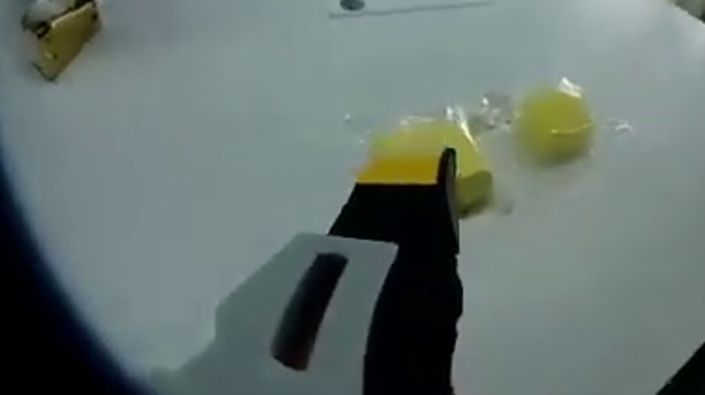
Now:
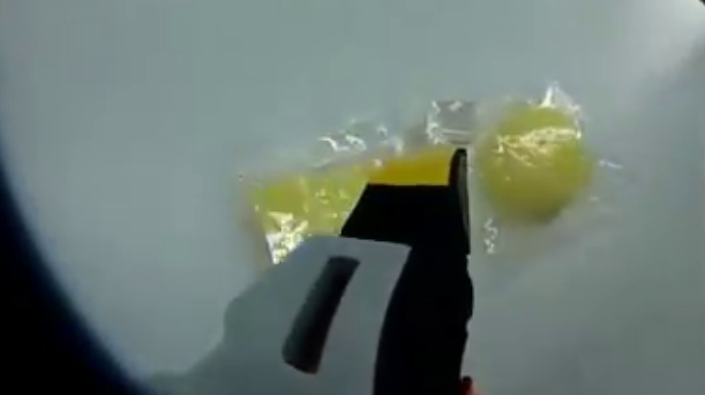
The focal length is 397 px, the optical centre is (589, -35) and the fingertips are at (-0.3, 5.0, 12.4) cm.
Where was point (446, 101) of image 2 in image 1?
[490, 97]
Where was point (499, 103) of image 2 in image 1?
[527, 95]
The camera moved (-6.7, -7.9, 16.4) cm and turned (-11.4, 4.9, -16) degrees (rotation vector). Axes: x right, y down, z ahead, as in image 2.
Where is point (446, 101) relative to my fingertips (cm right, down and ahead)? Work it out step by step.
Match in image 1: (490, 97)
Lens distortion: noticeable, but triangulation still works here
Corrected for the turn = (490, 97) rotated by (11.4, -4.9, 16) degrees = (436, -19)
Shift in y = -19 - 101 = -120 px
Pixels from centre = -19 - (-35) = 16 px
Depth = (focal length · move down - pixels from centre · move ahead) / shift = (397 · (-7.9) - 16 · 16.4) / (-120) = (-3136.3 - 262.4) / (-120) = -3398.7 / (-120) = 28.3 cm
Right of the camera ≈ -11.2 cm
Down from the camera ≈ 10.7 cm
Offset = (right, down, depth) - fingertips = (-11.2, 10.7, 28.3) - (-0.3, 5.0, 12.4) = (-10.9, 5.7, 15.9) cm
Between the fingers? no
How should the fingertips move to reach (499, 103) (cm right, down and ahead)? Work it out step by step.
Match in image 1: (527, 95)
Lens distortion: small
Corrected for the turn = (527, 95) rotated by (11.4, -4.9, 16) degrees = (473, -11)
Shift in y = -11 - 103 = -114 px
Pixels from centre = -11 - (-35) = 24 px
Depth = (focal length · move down - pixels from centre · move ahead) / shift = (397 · (-7.9) - 24 · 16.4) / (-114) = (-3136.3 - 393.6) / (-114) = -3529.9 / (-114) = 31.0 cm
Right of the camera ≈ -7.5 cm
Down from the camera ≈ 11.5 cm
Offset = (right, down, depth) - fingertips = (-7.5, 11.5, 31.0) - (-0.3, 5.0, 12.4) = (-7.2, 6.5, 18.6) cm
Between the fingers? no
